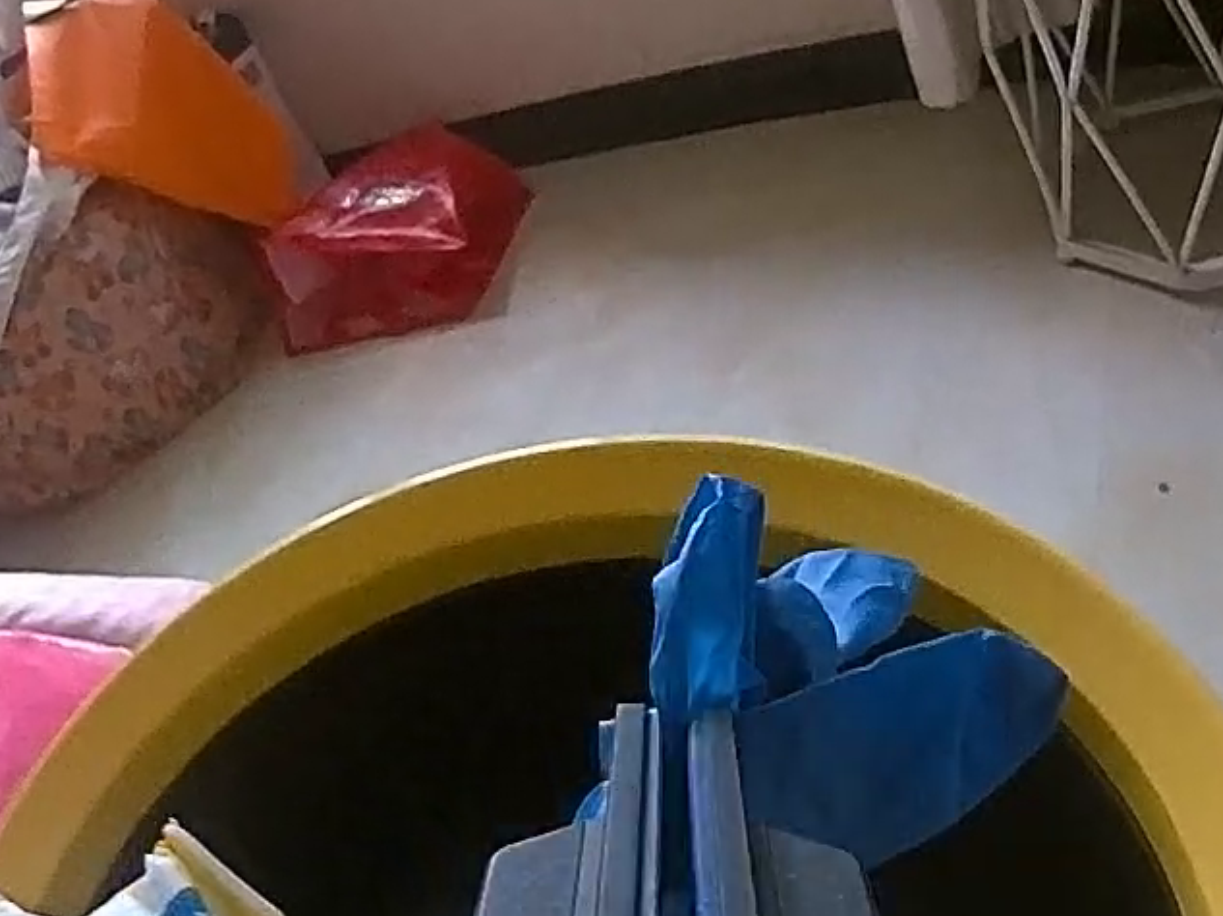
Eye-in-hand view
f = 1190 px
Q: Suppose the image is cut in two down the middle and only the right piece is saved. Is the part of the bin near (373, 704) in the saved piece?
A: No
Q: If the bin near (373, 704) were pushed directly toward the centre of the photo, which way would it move in the image, right or left?
A: Right
